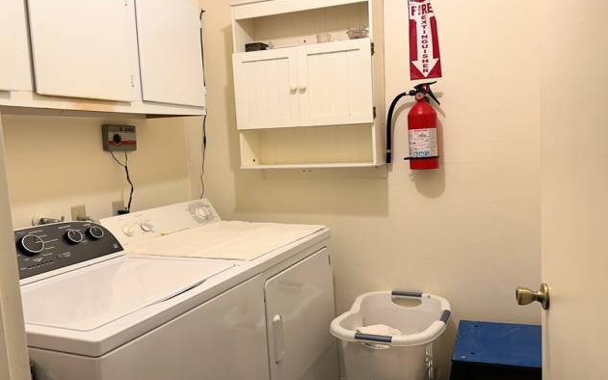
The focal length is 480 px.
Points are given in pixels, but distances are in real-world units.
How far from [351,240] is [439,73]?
0.96 metres

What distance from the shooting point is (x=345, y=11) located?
2.44 metres

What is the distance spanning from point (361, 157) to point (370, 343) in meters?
0.95

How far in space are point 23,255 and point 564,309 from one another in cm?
155

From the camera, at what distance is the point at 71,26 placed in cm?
165

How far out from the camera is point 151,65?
2035 mm

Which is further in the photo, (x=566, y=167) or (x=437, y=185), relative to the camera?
(x=437, y=185)

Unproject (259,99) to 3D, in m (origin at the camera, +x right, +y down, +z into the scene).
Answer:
(-0.23, -0.46, 2.43)

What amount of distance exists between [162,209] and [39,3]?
110 cm

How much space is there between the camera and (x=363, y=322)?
7.90 feet

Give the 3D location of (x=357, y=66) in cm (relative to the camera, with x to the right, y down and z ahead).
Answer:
(25, -57, 222)

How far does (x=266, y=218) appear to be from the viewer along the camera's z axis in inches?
108

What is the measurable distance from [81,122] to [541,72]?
188 centimetres

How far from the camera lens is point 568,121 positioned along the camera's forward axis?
87cm

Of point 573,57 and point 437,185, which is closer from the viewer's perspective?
point 573,57

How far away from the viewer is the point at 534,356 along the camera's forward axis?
75.9 inches

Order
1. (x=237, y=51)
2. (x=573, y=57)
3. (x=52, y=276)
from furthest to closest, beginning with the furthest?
(x=237, y=51) → (x=52, y=276) → (x=573, y=57)

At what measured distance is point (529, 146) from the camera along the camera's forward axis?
220cm

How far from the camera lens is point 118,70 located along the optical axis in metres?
1.86

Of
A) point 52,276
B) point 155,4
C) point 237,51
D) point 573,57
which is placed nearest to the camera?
point 573,57

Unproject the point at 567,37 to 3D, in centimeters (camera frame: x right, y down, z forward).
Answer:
(47, -27, 87)

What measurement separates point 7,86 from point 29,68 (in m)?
0.11

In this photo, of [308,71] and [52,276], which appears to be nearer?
[52,276]
